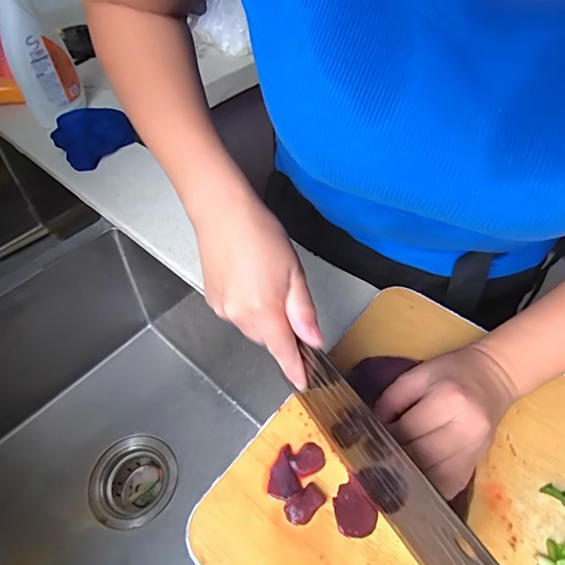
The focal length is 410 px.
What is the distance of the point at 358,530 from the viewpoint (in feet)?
0.909

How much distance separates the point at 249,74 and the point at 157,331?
1.716 ft

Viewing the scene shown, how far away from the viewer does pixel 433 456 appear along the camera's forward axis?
267mm

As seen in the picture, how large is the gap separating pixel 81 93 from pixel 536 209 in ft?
2.266

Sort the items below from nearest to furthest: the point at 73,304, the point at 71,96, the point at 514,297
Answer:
1. the point at 514,297
2. the point at 73,304
3. the point at 71,96

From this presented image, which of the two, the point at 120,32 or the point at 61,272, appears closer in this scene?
the point at 120,32

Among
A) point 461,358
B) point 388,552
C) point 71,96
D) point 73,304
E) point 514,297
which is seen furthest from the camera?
point 71,96

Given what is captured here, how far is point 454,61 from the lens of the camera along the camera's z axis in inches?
6.97

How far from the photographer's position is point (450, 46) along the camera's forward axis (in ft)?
0.574

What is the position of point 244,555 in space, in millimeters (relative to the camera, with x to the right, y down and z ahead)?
(-25, 184, 272)

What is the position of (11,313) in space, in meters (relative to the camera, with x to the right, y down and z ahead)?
(-0.324, 0.038, 0.485)

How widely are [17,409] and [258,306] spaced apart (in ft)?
1.519

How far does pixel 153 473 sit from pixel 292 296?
417mm

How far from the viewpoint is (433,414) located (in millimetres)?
276

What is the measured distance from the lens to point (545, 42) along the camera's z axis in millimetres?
163

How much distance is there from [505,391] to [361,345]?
0.387 feet

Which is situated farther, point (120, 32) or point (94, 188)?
point (94, 188)

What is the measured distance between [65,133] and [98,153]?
44 millimetres

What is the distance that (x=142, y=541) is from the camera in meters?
0.471

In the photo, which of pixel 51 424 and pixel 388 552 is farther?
pixel 51 424

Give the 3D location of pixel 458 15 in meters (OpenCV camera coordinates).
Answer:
(0.070, -0.107, 0.169)

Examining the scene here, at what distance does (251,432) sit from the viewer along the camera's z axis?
0.551m

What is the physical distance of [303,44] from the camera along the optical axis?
0.203 metres
